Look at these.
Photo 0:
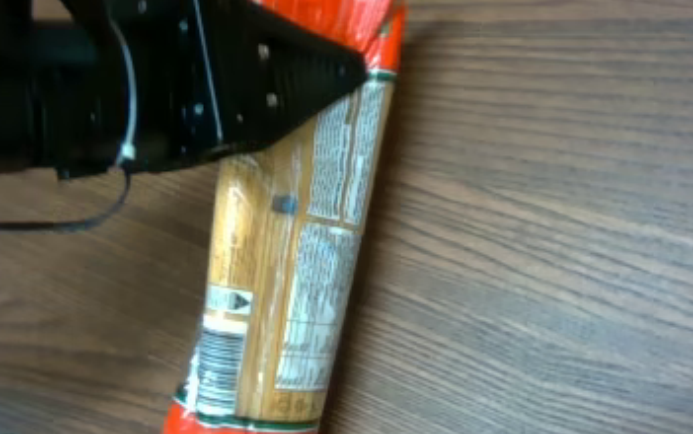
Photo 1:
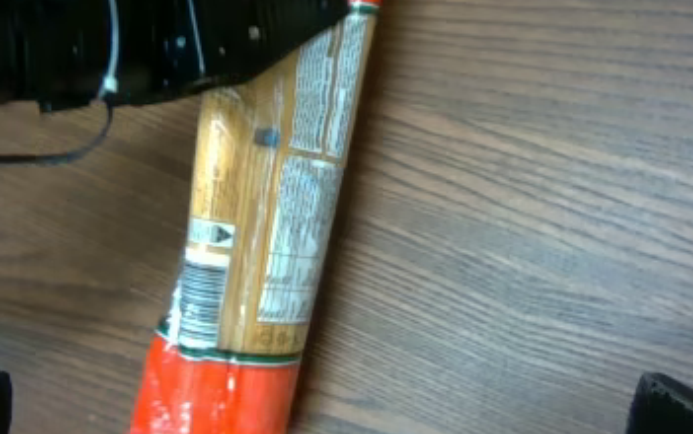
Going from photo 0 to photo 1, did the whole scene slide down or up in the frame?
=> Up
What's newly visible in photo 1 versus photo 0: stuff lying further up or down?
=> Down
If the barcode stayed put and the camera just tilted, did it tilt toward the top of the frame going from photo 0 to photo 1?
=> No
